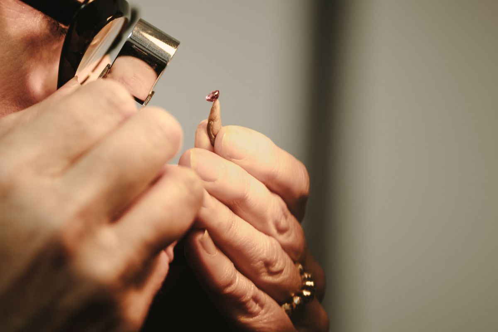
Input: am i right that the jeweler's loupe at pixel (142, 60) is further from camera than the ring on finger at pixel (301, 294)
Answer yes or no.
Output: no
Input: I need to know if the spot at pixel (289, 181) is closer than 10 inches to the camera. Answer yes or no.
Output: yes
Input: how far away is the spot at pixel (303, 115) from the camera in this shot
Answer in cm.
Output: 20.2 centimetres
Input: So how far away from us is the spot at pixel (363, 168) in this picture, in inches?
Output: 8.1 inches
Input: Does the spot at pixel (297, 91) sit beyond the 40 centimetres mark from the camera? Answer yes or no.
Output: no
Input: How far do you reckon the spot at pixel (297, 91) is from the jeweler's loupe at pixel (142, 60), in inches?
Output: 4.0 inches
